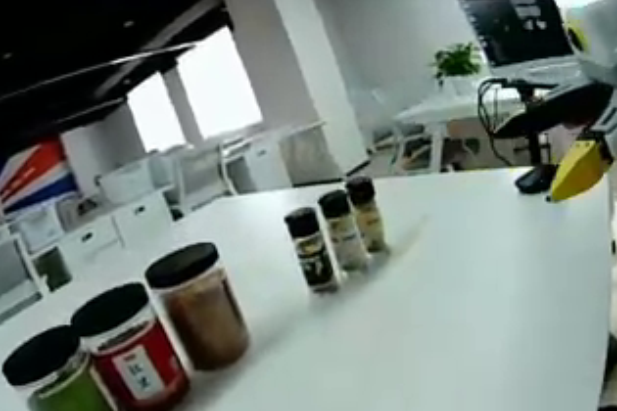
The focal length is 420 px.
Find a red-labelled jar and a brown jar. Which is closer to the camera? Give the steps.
Red-labelled jar: pixel (118, 325), depth ≈ 36.3 cm
Brown jar: pixel (189, 278), depth ≈ 41.5 cm
Compare the depths: 36.3 < 41.5
Closer: red-labelled jar
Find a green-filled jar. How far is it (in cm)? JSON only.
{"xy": [49, 366], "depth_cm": 32.1}
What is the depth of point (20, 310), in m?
2.127
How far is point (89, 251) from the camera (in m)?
2.409
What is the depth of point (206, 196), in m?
3.000
